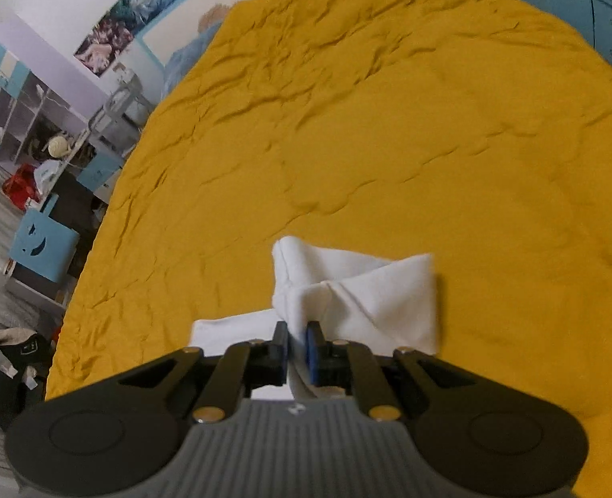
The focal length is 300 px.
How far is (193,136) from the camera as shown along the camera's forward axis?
84.4cm

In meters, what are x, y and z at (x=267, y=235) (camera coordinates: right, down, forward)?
(-0.061, -0.022, 0.469)

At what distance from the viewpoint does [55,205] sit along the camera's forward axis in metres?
1.559

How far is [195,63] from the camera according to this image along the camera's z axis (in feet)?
3.224

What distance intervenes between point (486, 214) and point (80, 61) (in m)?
2.207

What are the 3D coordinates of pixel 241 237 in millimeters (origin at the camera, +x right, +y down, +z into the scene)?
(-109, -20, 497)

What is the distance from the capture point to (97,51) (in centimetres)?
119.7

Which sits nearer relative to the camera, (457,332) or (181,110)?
(457,332)

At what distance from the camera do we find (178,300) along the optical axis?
1.630 ft

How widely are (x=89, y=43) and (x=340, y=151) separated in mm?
1872

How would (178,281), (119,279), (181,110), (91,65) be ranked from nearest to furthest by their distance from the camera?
(178,281), (119,279), (181,110), (91,65)

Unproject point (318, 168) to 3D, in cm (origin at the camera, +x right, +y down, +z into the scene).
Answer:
(2.1, -13.2, 47.9)

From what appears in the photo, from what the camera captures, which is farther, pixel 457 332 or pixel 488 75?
pixel 488 75

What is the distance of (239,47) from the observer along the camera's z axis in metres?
0.903

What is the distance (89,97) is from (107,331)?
5.594ft

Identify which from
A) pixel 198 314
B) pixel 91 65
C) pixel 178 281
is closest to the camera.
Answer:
pixel 198 314

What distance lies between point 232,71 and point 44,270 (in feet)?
5.287

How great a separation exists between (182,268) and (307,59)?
68.2 centimetres

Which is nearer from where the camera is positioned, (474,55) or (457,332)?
(457,332)

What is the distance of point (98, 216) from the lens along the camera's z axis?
201.4 cm

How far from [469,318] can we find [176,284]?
0.482 metres

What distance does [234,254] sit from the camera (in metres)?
0.483

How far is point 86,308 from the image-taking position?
2.168 ft
